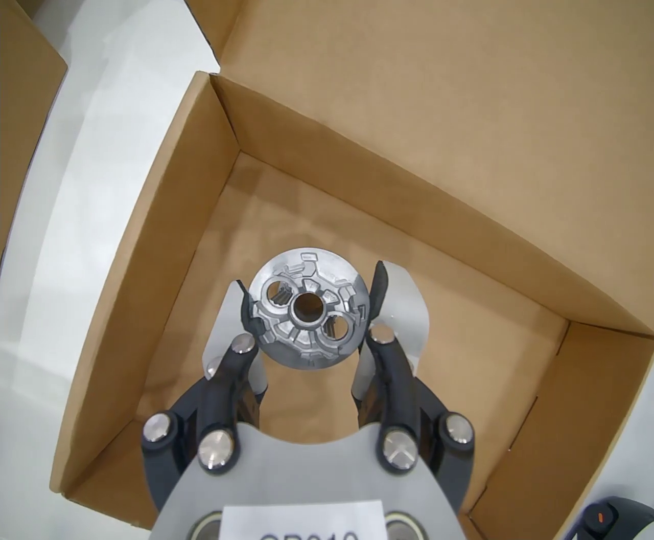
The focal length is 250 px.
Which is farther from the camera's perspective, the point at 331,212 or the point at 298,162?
the point at 331,212

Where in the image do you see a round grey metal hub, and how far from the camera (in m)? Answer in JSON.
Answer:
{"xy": [309, 314], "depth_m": 0.110}

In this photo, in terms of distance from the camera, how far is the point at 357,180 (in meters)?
0.133

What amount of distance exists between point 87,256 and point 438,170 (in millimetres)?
220

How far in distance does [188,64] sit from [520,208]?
0.724ft

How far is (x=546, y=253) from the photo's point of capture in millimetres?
123

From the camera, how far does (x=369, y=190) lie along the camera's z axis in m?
0.140

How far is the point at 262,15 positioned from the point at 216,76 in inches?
1.18

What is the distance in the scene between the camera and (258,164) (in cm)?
16.4

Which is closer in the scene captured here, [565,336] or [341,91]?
[341,91]

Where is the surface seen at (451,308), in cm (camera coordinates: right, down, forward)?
(10.5, 3.2, 19.3)

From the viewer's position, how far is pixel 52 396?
164 millimetres

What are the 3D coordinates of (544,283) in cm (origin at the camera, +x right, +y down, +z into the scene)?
(15.5, 1.0, 16.1)

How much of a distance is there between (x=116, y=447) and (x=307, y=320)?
156 millimetres

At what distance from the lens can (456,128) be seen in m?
0.102

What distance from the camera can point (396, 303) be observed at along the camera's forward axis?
0.314 feet

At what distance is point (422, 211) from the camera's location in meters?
0.137

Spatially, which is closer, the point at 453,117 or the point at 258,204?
the point at 453,117
